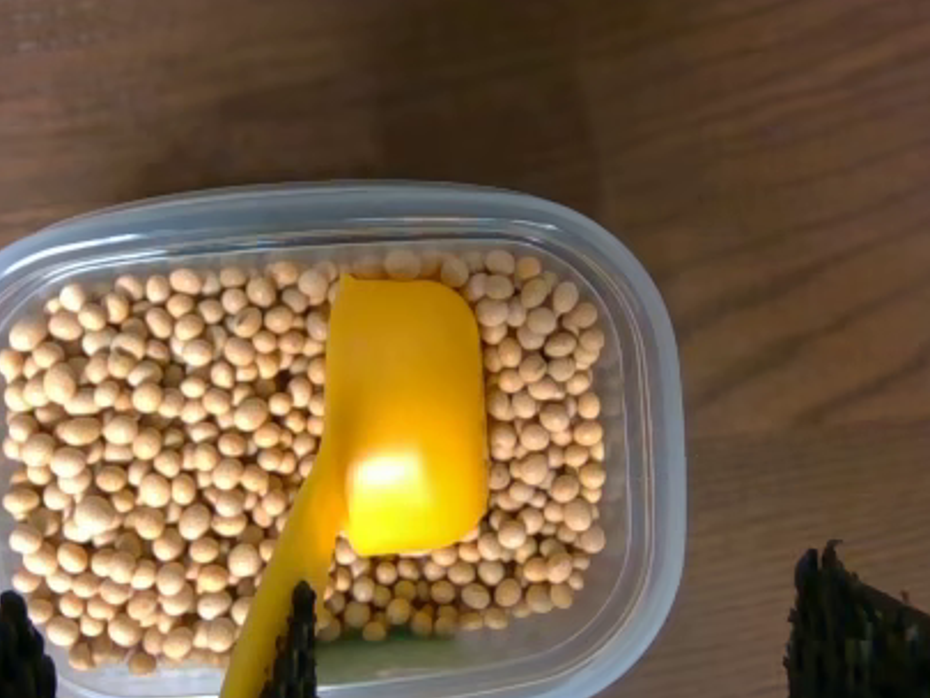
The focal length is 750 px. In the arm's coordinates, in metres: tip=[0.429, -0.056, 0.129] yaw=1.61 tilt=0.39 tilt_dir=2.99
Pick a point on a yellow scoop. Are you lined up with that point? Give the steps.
Yellow scoop: at (396, 481)
Where the gripper would land: (376, 541)
Error right in the image: about 0.004 m
Error up in the image: about 0.014 m
Image right, in the arm's axes = (cos(yaw), sin(yaw)) = (cos(1.61), sin(1.61)) = (-0.039, 0.999)
Image up, in the arm's axes = (-sin(yaw), cos(yaw)) = (-0.999, -0.039)
Move = error right * image right + error up * image up = 0.004 * (-0.039, 0.999) + 0.014 * (-0.999, -0.039) = (-0.014, 0.003) m
Goal = tip + move = (0.429, -0.056) + (-0.014, 0.003) = (0.415, -0.053) m
Distance to move = sqrt((-0.014)^2 + 0.003^2) = 0.014 m
Lined up (within 0.02 m)? 0.014 < 0.02, so yes
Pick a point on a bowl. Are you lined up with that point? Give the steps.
Bowl: at (412, 689)
Where the gripper would land: (376, 541)
Error right in the image: about 0.008 m
Error up in the image: about -0.035 m
Image right, in the arm's axes = (cos(yaw), sin(yaw)) = (cos(1.61), sin(1.61)) = (-0.039, 0.999)
Image up, in the arm's axes = (-sin(yaw), cos(yaw)) = (-0.999, -0.039)
Move = error right * image right + error up * image up = 0.008 * (-0.039, 0.999) + (-0.035) * (-0.999, -0.039) = (0.035, 0.009) m
Goal = tip + move = (0.429, -0.056) + (0.035, 0.009) = (0.464, -0.047) m
Distance to move = sqrt(0.035^2 + 0.009^2) = 0.036 m
Lined up (within 0.02 m)? 0.036 >= 0.02, so no
